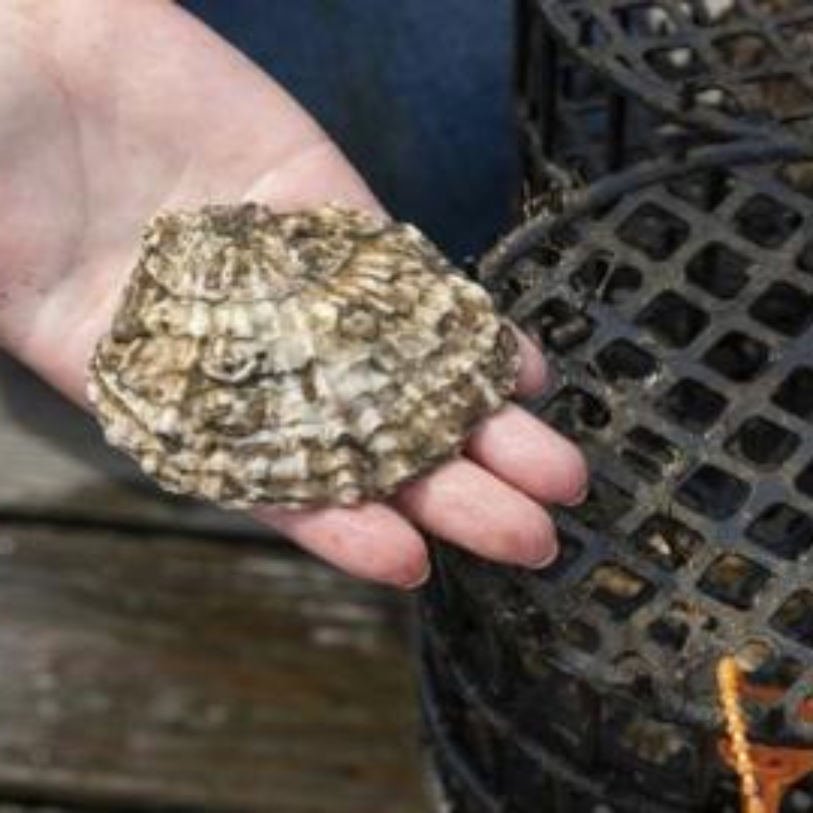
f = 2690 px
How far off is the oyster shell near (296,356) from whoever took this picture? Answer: 55.5 centimeters
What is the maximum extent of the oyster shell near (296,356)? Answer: 8.8 centimeters
